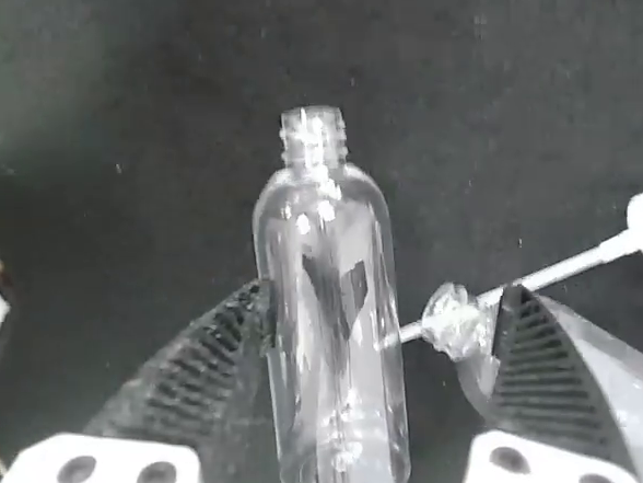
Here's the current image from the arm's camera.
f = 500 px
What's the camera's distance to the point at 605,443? 81 mm.
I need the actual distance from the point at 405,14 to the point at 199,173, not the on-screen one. 86 mm.
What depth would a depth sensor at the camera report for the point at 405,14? 162 mm.
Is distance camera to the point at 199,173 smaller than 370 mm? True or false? True.
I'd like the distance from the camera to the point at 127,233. 174 mm.
